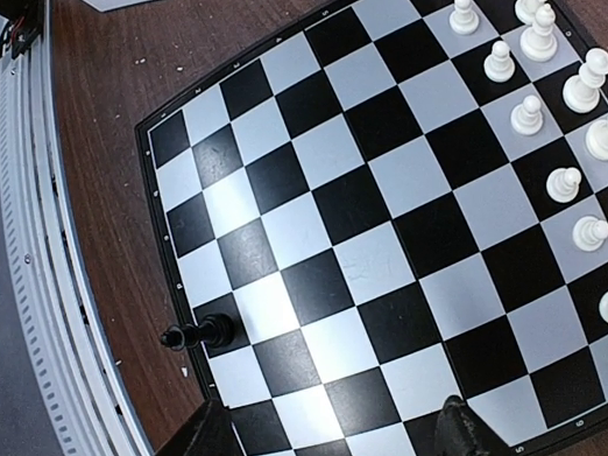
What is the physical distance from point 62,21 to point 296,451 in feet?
1.667

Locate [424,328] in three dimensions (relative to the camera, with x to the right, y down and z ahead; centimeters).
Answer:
(5.6, 4.7, 17.5)

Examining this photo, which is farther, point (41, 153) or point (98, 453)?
point (41, 153)

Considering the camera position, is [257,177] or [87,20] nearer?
[257,177]

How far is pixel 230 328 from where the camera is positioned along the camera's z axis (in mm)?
213

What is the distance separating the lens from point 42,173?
1.117 feet

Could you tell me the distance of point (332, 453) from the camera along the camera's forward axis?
18.5 cm

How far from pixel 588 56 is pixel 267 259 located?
18.3 cm

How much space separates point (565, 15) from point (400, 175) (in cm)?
13.0

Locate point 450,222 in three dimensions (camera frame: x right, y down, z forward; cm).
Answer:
(6.8, -0.2, 17.5)

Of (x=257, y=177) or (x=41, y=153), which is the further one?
(x=41, y=153)

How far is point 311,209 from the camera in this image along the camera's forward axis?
0.665ft

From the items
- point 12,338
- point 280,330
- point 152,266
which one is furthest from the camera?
point 12,338

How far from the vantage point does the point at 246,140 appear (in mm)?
224

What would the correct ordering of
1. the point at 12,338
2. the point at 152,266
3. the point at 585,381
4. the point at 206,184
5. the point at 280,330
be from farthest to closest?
the point at 12,338
the point at 152,266
the point at 206,184
the point at 280,330
the point at 585,381

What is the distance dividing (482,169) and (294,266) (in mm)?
105

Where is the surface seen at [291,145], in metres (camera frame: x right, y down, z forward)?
(-0.007, -0.045, 0.211)

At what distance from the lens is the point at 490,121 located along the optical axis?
0.171 meters

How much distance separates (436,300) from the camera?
0.571 ft

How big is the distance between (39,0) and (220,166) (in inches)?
18.38

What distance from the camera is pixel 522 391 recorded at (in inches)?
6.03

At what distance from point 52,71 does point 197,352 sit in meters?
0.362

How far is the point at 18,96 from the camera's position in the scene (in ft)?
1.274
